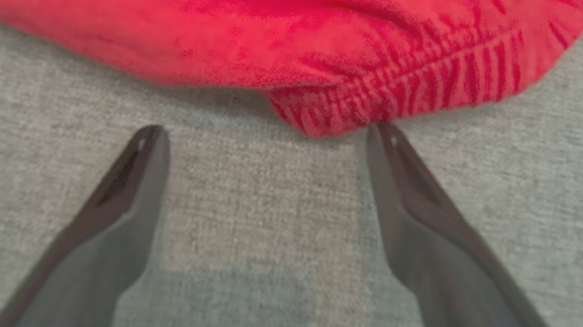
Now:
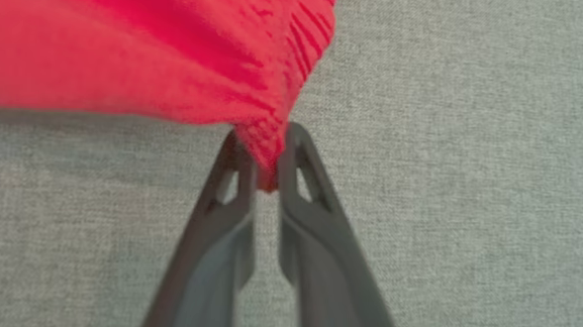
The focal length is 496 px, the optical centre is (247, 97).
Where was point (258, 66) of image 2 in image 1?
moved
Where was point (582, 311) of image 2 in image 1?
out of view
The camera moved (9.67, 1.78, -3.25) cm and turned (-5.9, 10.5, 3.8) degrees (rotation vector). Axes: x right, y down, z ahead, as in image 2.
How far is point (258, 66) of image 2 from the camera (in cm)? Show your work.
Match in image 1: it moved, so can't triangulate
Estimated depth ≈ 13.3 cm
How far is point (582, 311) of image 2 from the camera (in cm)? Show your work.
Match in image 1: out of view, so can't triangulate
Estimated depth ≈ 18.8 cm
